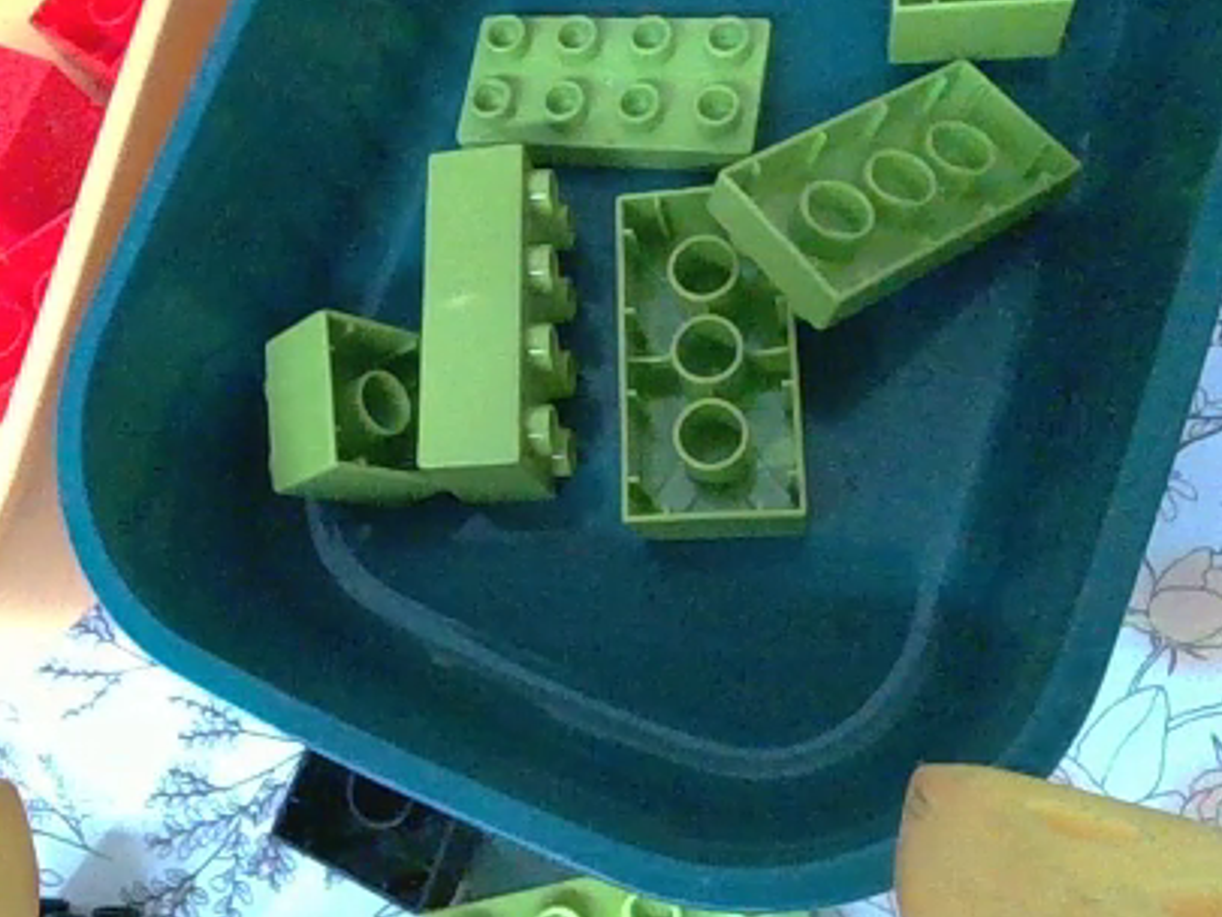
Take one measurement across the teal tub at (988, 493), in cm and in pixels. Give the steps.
True size ≈ 16.3 cm
Edge pixels: (225, 32), (1211, 338)
Size in pixels = sqrt((1211 - 225)^2 + (338 - 32)^2) = 1032 px
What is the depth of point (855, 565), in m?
0.215
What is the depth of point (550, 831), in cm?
15.6
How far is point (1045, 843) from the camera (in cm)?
7.5
